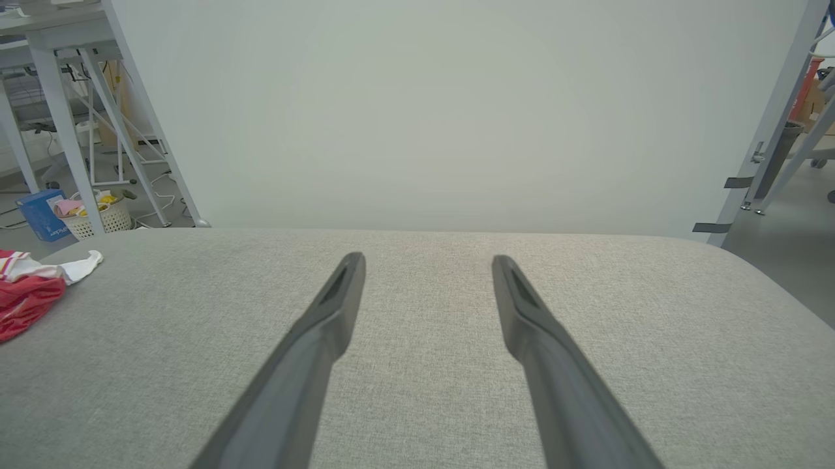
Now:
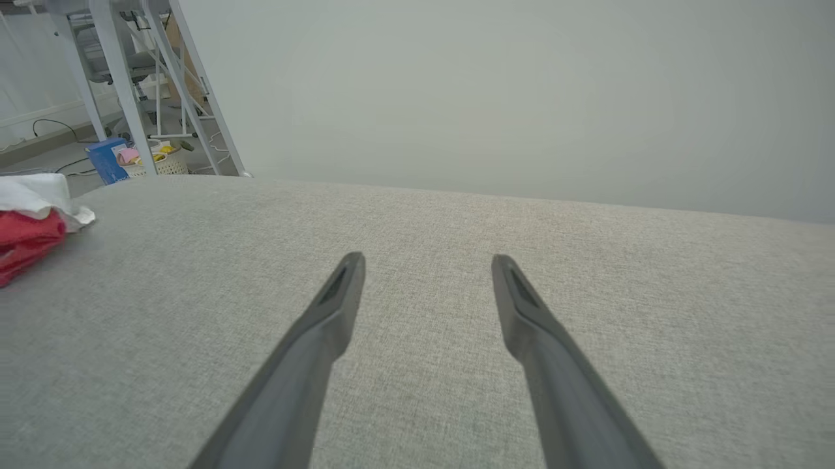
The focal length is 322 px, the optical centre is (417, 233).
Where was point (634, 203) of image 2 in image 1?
[522, 228]
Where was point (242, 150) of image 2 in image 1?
[199, 200]
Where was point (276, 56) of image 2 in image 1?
[234, 124]
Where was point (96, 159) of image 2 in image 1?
[29, 212]
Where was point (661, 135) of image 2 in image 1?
[530, 180]
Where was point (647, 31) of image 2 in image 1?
[509, 113]
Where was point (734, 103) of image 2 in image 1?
[573, 157]
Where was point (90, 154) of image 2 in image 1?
[22, 207]
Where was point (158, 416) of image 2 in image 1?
[198, 388]
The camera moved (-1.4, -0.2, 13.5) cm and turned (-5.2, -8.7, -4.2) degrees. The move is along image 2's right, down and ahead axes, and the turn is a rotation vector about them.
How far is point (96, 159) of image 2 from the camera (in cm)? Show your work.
Match in image 1: (29, 212)
Lens distortion: too large to triangulate
Depth by eye ≈ 133.2 cm
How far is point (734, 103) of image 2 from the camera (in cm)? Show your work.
Match in image 1: (573, 157)
Lens distortion: too large to triangulate
Depth by eye ≈ 37.5 cm
